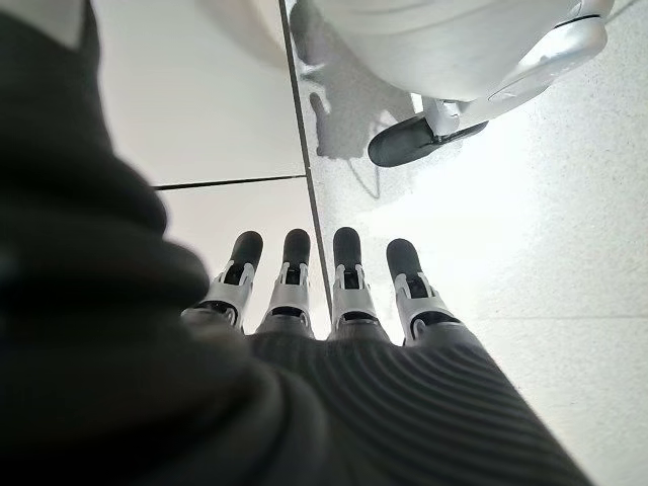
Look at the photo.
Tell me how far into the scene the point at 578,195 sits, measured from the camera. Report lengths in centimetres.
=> ~45.1 cm
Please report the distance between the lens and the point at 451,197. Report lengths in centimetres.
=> ~52.1 cm
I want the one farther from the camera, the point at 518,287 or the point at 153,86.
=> the point at 518,287
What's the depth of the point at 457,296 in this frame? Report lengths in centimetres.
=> ~55.2 cm
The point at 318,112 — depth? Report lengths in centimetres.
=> ~56.5 cm
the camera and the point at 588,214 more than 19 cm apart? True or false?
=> true
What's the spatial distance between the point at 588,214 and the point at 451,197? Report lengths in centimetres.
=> ~19.0 cm
